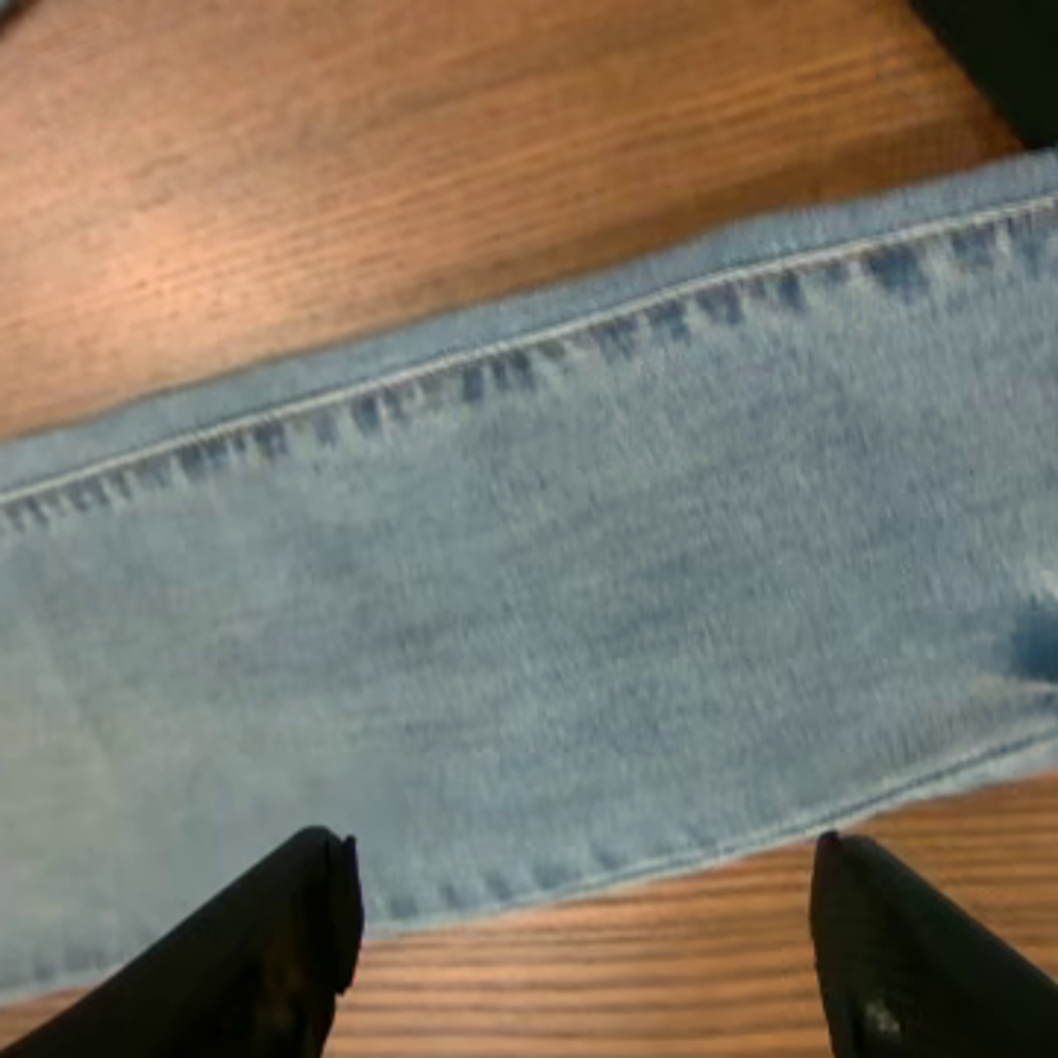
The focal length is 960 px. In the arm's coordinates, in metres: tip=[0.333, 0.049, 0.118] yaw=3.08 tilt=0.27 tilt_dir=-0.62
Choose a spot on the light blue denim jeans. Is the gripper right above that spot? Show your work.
Light blue denim jeans: at (683, 559)
Going straight down, the gripper lands at: (719, 526)
Gap right in the picture: about -0.008 m
Gap up in the picture: about -0.009 m
Picture right, in the arm's axes = (cos(yaw), sin(yaw)) = (cos(3.08), sin(3.08)) = (-0.998, 0.062)
Picture up, in the arm's axes = (-sin(yaw), cos(yaw)) = (-0.062, -0.998)
Move = gap right * picture right + gap up * picture up = -0.008 * (-0.998, 0.062) + (-0.009) * (-0.062, -0.998) = (0.009, 0.008) m
Target = tip + move = (0.333, 0.049) + (0.009, 0.008) = (0.342, 0.057) m
Distance to move = sqrt(0.009^2 + 0.008^2) = 0.012 m
Lined up (within 0.02 m)? 0.012 < 0.02, so yes
